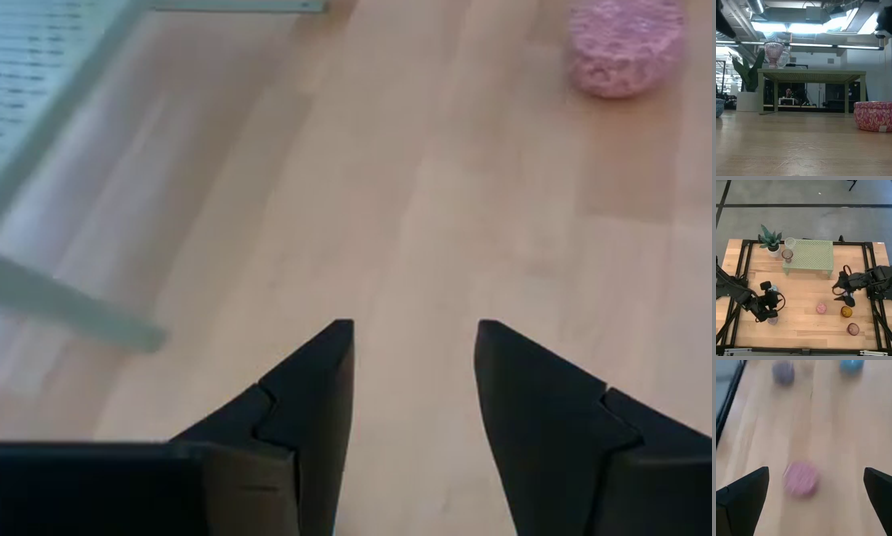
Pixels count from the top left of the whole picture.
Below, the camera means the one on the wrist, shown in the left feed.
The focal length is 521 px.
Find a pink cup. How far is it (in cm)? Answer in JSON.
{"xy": [625, 37], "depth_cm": 28.7}
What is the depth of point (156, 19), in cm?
47.9
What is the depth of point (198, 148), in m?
0.385
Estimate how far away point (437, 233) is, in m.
0.304
